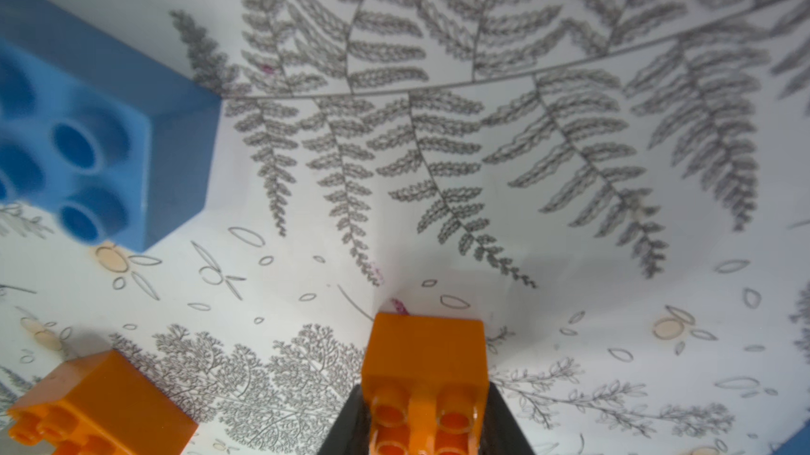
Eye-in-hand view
Determine the displacement, expressed in the gripper frame, that brings the fingertips to the orange brick at 425,359.
Answer:
right by 1 mm; up by 21 mm; back by 4 mm
